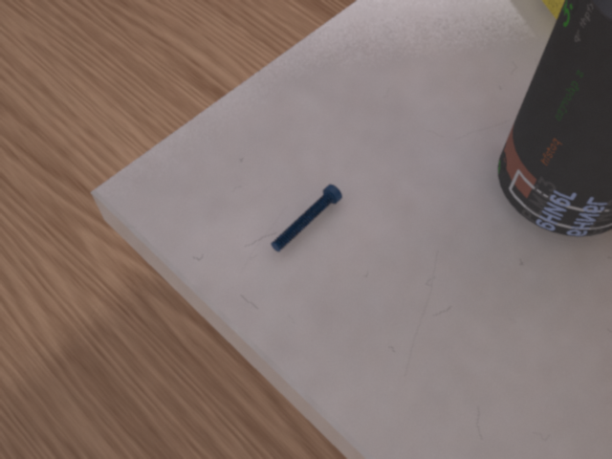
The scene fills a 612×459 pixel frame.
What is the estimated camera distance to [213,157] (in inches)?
13.06

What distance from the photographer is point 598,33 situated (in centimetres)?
22.1

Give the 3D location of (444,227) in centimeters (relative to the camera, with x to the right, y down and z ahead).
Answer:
(6.6, -0.1, 31.1)

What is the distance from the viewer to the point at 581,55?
0.759 feet

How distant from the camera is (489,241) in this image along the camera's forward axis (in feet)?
1.01

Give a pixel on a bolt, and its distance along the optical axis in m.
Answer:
(308,216), 0.306 m

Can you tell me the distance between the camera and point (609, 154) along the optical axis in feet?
0.83

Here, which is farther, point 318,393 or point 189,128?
point 189,128

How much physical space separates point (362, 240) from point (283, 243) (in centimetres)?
3.8

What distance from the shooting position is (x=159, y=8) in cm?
132.5

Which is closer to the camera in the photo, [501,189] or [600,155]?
[600,155]

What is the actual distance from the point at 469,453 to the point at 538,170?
0.399ft

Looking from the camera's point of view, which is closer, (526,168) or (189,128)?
(526,168)

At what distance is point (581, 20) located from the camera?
0.23 meters

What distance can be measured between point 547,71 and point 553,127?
22 mm

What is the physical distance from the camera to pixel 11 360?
0.94 meters

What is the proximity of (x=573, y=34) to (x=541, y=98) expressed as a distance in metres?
0.04

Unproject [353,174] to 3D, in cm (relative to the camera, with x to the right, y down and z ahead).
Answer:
(2.4, -2.7, 32.6)
